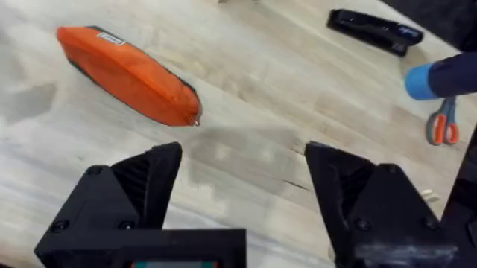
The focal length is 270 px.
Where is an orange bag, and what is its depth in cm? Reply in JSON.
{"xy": [109, 60], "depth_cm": 38.3}
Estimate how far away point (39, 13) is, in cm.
45.0
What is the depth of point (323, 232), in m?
0.541
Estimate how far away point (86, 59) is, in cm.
39.6
